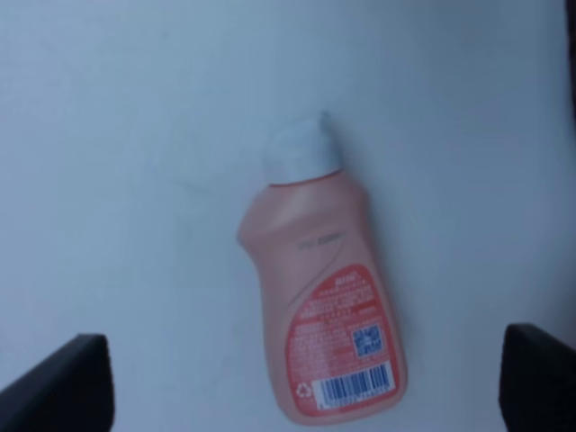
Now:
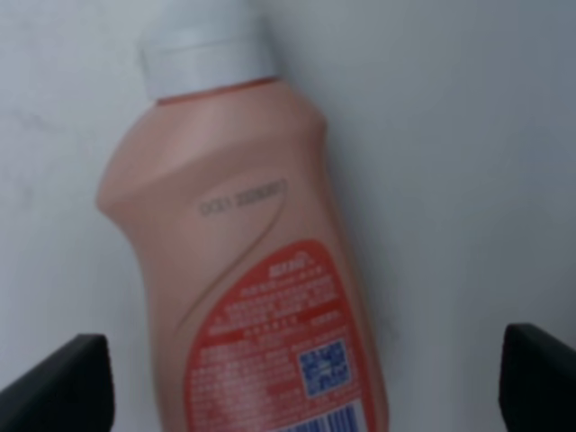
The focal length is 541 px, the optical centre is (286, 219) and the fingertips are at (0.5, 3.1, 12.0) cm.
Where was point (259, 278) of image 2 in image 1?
[329, 286]
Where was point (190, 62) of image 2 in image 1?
[290, 164]
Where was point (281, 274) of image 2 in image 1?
[342, 284]
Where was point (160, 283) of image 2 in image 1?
[272, 287]
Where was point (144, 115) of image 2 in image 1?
[262, 191]
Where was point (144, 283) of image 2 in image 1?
[261, 288]
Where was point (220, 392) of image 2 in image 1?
[306, 352]
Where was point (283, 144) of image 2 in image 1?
[344, 209]
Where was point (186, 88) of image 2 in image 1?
[289, 180]
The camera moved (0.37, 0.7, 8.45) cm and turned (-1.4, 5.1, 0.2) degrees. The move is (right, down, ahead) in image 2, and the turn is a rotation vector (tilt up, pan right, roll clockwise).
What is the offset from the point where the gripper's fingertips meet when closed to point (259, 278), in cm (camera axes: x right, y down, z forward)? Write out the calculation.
Match in image 1: (329, 286)
Lens distortion: small
Corrected for the turn = (329, 286) rotated by (1.4, -5.1, -0.2) degrees = (281, 272)
Disparity in x = 281 − 259 = 22 px
Pixels from centre = 281 − 286 = -5 px
Depth = (focal length × move right − pixels from centre × move ahead) / disparity = (541 × 0.37 − (-5) × 8.45) / 22 = (200.17 − (-42.25)) / 22 = 242.42 / 22 = 11.0 cm
Right of the camera = (x − centre x) × depth / focal length = (259 − 286) × 11.0 / 541 = -0.5 cm
Down from the camera = (y − centre y) × depth / focal length = (278 − 219) × 11.0 / 541 = 1.2 cm
From the fingertips = (right, down, depth) − fingertips = (-0.5, 1.2, 11.0) − (0.5, 3.1, 12.0) = (-1.0, -1.9, -1.0) cm
If I closed now, would that point be between the fingertips? no
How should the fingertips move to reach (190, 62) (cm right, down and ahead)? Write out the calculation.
Match in image 1: (290, 164)
Lens distortion: small
Corrected for the turn = (290, 164) rotated by (1.4, -5.1, -0.2) degrees = (241, 150)
Disparity in y = 150 − 62 = 88 px
Pixels from centre = 150 − 219 = -69 px
Depth = (focal length × move down − pixels from centre × move ahead) / disparity = (541 × 0.7 − (-69) × 8.45) / 88 = (378.7 − (-583.05)) / 88 = 961.75 / 88 = 10.9 cm
Right of the camera = (x − centre x) × depth / focal length = (190 − 286) × 10.9 / 541 = -1.9 cm
Down from the camera = (y − centre y) × depth / focal length = (62 − 219) × 10.9 / 541 = -3.2 cm
From the fingertips = (right, down, depth) − fingertips = (-1.9, -3.2, 10.9) − (0.5, 3.1, 12.0) = (-2.4, -6.3, -1.1) cm
If I closed now, would that point be between the fingertips? no
